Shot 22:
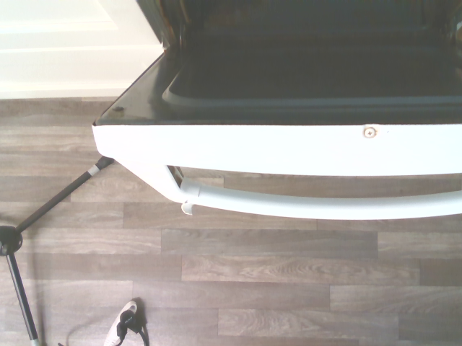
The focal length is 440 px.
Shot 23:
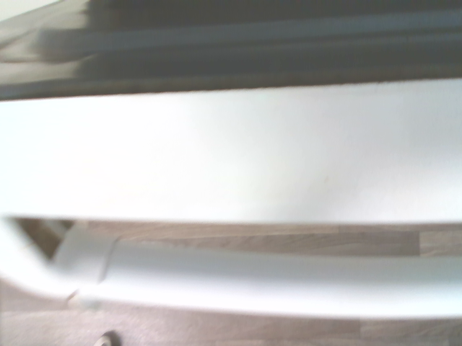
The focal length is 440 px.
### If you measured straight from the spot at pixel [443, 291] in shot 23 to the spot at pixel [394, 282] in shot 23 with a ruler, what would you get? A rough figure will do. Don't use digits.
Two centimetres

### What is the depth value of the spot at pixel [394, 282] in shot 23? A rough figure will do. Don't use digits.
Eighteen centimetres

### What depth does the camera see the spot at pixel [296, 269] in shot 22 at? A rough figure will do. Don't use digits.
One hundred ten centimetres

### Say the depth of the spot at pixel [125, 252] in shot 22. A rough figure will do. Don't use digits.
One hundred eleven centimetres

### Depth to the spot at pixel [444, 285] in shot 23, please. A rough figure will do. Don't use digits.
Eighteen centimetres

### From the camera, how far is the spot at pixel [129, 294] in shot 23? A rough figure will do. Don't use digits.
Eighteen centimetres

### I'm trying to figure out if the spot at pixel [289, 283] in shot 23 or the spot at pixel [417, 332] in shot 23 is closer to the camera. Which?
The spot at pixel [289, 283] in shot 23

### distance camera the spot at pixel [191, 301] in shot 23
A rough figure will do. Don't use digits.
Eighteen centimetres

